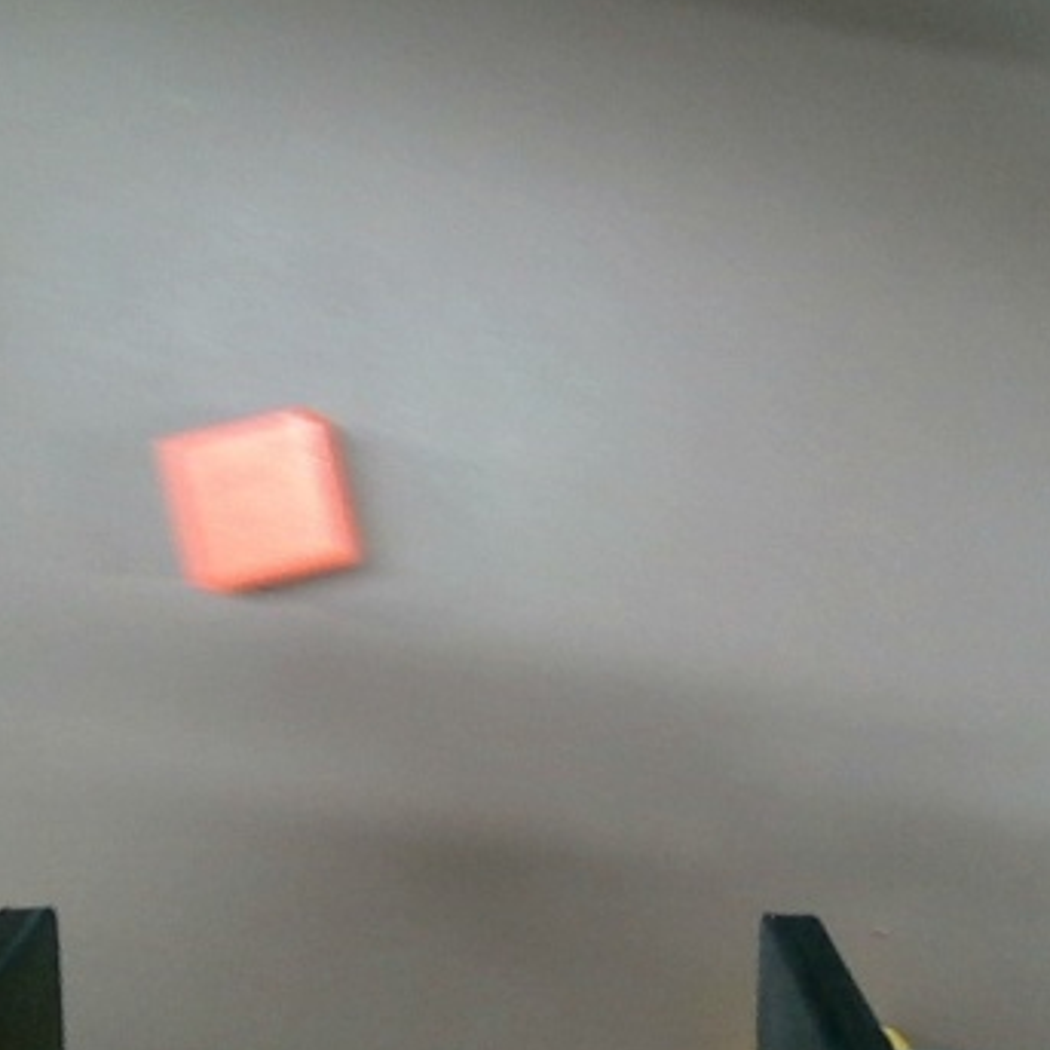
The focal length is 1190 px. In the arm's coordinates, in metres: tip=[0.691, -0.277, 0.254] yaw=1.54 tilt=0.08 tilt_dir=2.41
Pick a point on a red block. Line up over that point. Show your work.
Red block: at (255, 491)
Where the gripper would land: (424, 642)
Error right in the picture ≈ -0.053 m
Error up in the picture ≈ 0.056 m
Picture right, in the arm's axes = (cos(yaw), sin(yaw)) = (cos(1.54), sin(1.54)) = (0.031, 1.000)
Picture up, in the arm's axes = (-sin(yaw), cos(yaw)) = (-1.000, 0.031)
Move = error right × picture right + error up × picture up = -0.053 × (0.031, 1.000) + 0.056 × (-1.000, 0.031) = (-0.058, -0.051) m
New position = tip + move = (0.691, -0.277) + (-0.058, -0.051) = (0.633, -0.328) m
Length of the move = √((-0.058)² + (-0.051)²) = 0.077 m
Lined up already (within 0.02 m)? 0.077 ≥ 0.02, so no
